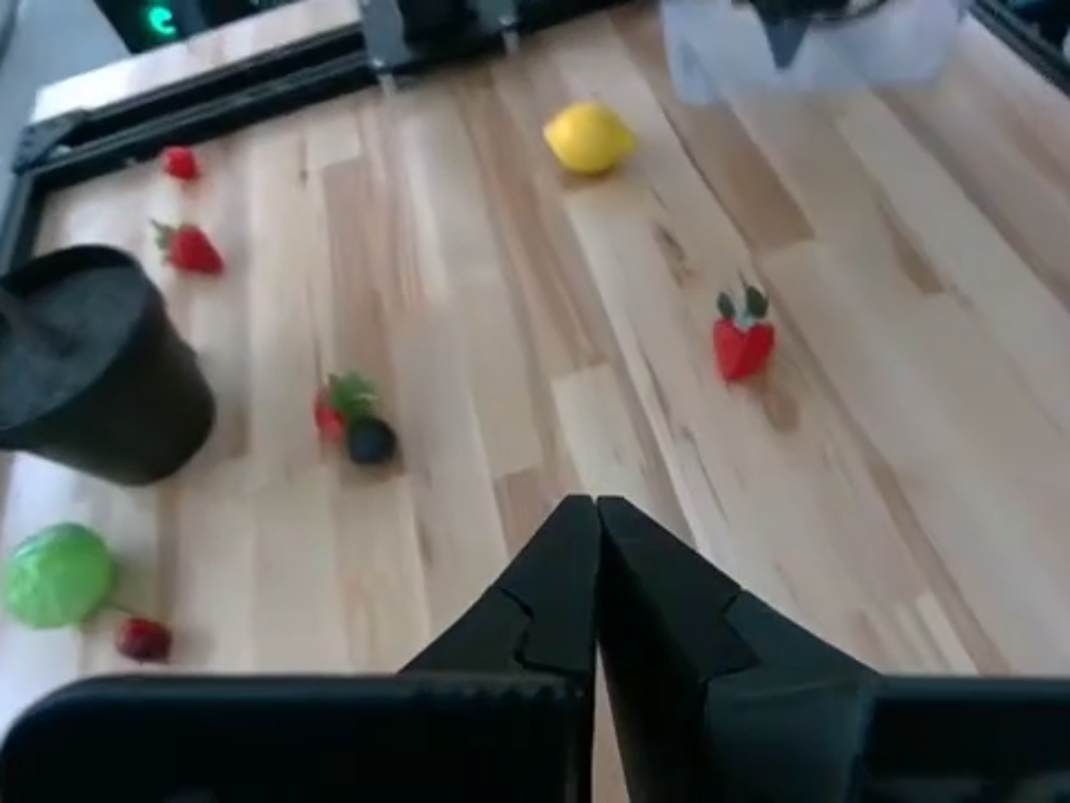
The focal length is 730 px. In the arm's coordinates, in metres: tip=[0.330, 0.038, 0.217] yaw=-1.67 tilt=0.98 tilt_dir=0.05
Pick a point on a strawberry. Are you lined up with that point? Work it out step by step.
Strawberry: pixel (741, 342)
Where the gripper would land if lowered vertically: (687, 770)
Gap right in the picture: about 0.050 m
Gap up in the picture: about 0.188 m
Picture right, in the arm's axes = (cos(yaw), sin(yaw)) = (cos(-1.67), sin(-1.67)) = (-0.099, -0.995)
Picture up, in the arm's axes = (-sin(yaw), cos(yaw)) = (0.995, -0.099)
Move = gap right * picture right + gap up * picture up = 0.050 * (-0.099, -0.995) + 0.188 * (0.995, -0.099) = (0.182, -0.068) m
Target = tip + move = (0.330, 0.038) + (0.182, -0.068) = (0.512, -0.030) m
Distance to move = sqrt(0.182^2 + (-0.068)^2) = 0.194 m
Lined up (within 0.02 m)? 0.194 >= 0.02, so no
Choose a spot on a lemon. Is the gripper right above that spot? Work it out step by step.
Lemon: pixel (585, 139)
Where the gripper would land if lowered vertically: (687, 770)
Gap right in the picture: about -0.021 m
Gap up in the picture: about 0.353 m
Picture right, in the arm's axes = (cos(yaw), sin(yaw)) = (cos(-1.67), sin(-1.67)) = (-0.099, -0.995)
Picture up, in the arm's axes = (-sin(yaw), cos(yaw)) = (0.995, -0.099)
Move = gap right * picture right + gap up * picture up = -0.021 * (-0.099, -0.995) + 0.353 * (0.995, -0.099) = (0.353, -0.014) m
Target = tip + move = (0.330, 0.038) + (0.353, -0.014) = (0.683, 0.024) m
Distance to move = sqrt(0.353^2 + (-0.014)^2) = 0.353 m
Lined up (within 0.02 m)? 0.353 >= 0.02, so no
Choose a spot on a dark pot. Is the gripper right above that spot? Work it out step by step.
Dark pot: pixel (70, 369)
Where the gripper would land if lowered vertically: (687, 770)
Gap right in the picture: about -0.280 m
Gap up in the picture: about 0.175 m
Picture right, in the arm's axes = (cos(yaw), sin(yaw)) = (cos(-1.67), sin(-1.67)) = (-0.099, -0.995)
Picture up, in the arm's axes = (-sin(yaw), cos(yaw)) = (0.995, -0.099)
Move = gap right * picture right + gap up * picture up = -0.280 * (-0.099, -0.995) + 0.175 * (0.995, -0.099) = (0.202, 0.261) m
Target = tip + move = (0.330, 0.038) + (0.202, 0.261) = (0.532, 0.299) m
Distance to move = sqrt(0.202^2 + 0.261^2) = 0.330 m
Lined up (within 0.02 m)? 0.330 >= 0.02, so no
